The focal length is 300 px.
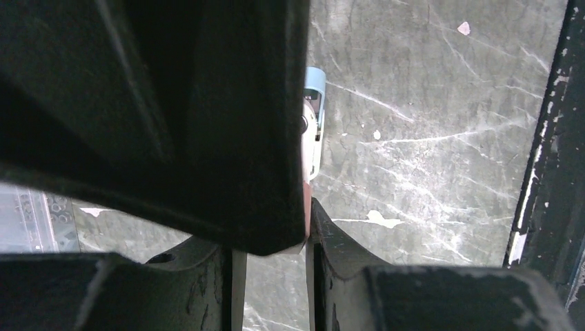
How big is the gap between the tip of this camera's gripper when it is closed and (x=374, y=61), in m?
0.163

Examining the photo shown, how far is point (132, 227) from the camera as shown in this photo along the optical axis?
31.1 cm

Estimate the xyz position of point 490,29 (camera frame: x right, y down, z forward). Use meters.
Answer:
(0.158, -0.109, 0.234)

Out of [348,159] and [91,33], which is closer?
[91,33]

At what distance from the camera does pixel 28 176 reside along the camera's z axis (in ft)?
0.133

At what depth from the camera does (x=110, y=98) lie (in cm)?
4.4

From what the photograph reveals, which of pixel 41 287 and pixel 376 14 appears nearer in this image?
pixel 41 287

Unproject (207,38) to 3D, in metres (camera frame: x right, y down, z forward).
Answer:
(-0.013, -0.020, 0.045)

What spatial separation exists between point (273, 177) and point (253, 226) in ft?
0.041

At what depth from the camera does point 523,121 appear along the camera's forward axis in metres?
0.252

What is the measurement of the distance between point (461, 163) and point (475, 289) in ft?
0.884

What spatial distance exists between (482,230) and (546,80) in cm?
14.1

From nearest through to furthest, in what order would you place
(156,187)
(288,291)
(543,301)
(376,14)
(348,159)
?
(543,301)
(156,187)
(376,14)
(348,159)
(288,291)

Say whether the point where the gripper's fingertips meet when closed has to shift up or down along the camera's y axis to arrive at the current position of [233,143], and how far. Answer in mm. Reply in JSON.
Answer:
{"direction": "up", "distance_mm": 22}

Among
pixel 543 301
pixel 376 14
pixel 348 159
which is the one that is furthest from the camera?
pixel 348 159

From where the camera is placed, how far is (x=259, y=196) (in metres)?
0.062

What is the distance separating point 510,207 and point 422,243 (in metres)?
0.086

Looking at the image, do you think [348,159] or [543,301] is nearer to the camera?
[543,301]

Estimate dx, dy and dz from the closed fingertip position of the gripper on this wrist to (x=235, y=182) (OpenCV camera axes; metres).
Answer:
(-0.005, -0.015, -0.091)

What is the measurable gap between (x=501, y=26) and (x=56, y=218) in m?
0.429

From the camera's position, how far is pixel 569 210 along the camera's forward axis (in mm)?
269

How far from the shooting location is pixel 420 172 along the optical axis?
272 mm

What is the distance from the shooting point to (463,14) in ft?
0.764

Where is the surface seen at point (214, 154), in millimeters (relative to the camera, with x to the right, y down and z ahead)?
(-14, -2, 54)

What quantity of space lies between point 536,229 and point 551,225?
0.013 meters

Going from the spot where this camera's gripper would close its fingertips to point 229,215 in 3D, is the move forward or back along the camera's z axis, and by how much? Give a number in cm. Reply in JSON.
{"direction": "back", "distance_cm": 8.8}

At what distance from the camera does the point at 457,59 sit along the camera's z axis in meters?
0.242
